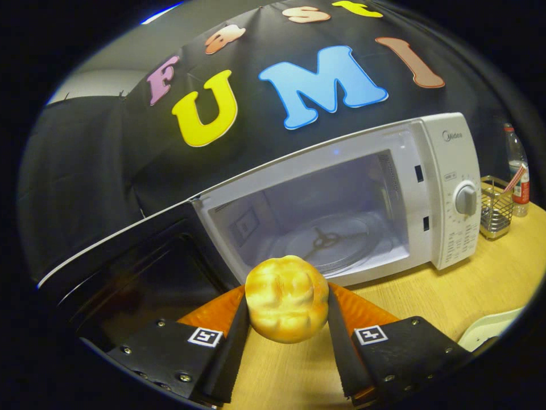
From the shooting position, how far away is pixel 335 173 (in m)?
0.458

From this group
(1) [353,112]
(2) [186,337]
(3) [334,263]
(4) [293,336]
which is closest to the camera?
(2) [186,337]

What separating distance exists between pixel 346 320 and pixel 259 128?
1.929 ft

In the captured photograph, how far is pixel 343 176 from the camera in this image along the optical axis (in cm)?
45.0

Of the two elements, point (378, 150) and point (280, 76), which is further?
point (280, 76)

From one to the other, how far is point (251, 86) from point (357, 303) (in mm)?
681

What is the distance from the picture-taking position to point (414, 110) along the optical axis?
34.6 centimetres

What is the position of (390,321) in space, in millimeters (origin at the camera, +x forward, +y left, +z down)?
(66, -62, 72)

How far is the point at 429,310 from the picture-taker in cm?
12.8

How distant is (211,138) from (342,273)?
0.620 meters

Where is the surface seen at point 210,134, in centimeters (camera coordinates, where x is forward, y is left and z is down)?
(60.0, 22.9, -28.9)

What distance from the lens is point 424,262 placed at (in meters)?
0.192

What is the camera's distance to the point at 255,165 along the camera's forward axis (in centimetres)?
58.8

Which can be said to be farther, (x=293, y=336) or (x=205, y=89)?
(x=205, y=89)

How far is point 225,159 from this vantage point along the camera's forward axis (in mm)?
612

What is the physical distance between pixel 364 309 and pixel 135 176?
3.463 ft

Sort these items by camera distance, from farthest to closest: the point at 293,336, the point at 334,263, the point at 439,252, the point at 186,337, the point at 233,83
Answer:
the point at 233,83, the point at 334,263, the point at 439,252, the point at 293,336, the point at 186,337

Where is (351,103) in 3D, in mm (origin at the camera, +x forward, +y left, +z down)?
(420, -213, -332)

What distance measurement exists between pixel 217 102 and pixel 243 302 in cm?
69.6

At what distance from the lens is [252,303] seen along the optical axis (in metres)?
0.108

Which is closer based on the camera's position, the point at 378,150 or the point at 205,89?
the point at 378,150

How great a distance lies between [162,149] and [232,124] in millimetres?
369

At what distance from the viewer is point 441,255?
0.166 metres
